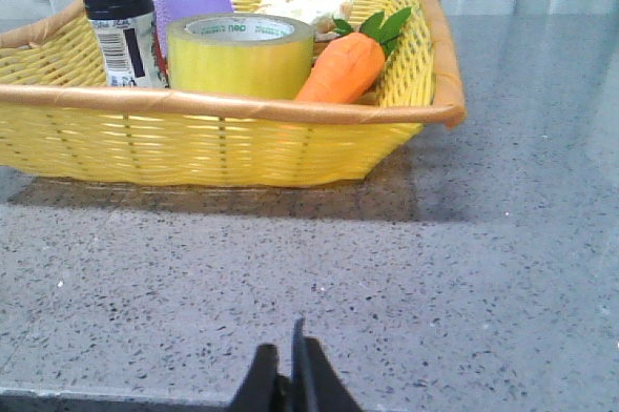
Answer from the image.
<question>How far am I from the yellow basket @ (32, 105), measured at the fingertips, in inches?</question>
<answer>Roughly 7.9 in</answer>
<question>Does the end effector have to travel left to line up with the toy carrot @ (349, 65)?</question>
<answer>No</answer>
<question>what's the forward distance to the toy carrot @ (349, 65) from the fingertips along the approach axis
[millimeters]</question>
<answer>Roughly 258 mm</answer>
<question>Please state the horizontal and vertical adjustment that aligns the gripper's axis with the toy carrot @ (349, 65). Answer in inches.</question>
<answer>1.6 in right, then 2.3 in up</answer>
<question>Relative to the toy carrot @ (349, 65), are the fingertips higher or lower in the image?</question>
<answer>Lower</answer>
